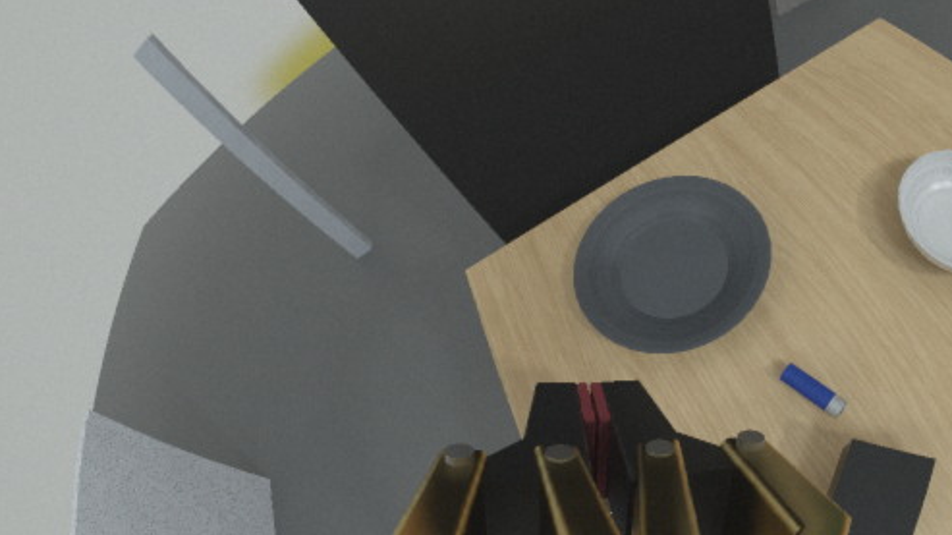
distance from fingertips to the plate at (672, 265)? about 29.6 centimetres
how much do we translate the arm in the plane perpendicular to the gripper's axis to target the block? 17.7 centimetres to the right and 11.2 centimetres down
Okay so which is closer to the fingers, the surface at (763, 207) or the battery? the battery
